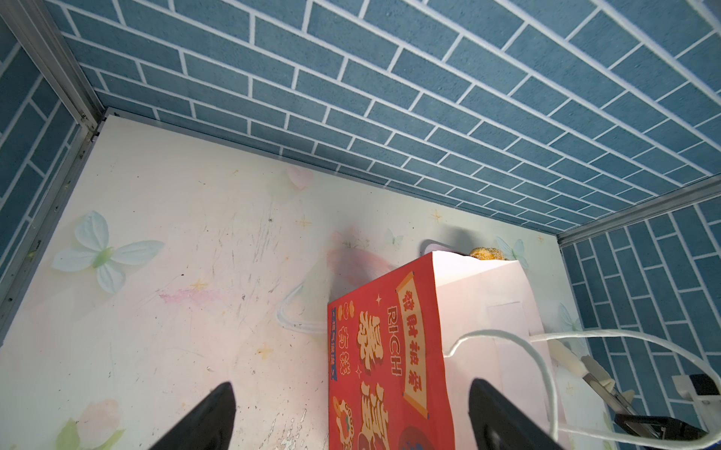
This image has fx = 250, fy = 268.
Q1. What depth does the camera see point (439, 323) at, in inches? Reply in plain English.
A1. Measured from the camera, point (439, 323) is 7.5 in away.

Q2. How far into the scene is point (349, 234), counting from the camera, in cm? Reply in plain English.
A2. The z-distance from the camera to point (349, 234) is 50.8 cm.

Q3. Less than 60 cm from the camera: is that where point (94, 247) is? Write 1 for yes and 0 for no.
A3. 1

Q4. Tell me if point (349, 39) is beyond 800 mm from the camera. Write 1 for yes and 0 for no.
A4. 0

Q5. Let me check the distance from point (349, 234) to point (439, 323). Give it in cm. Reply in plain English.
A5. Point (439, 323) lies at a distance from point (349, 234) of about 33.3 cm.

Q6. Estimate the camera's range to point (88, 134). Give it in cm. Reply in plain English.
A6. The camera is separated from point (88, 134) by 41.1 cm.

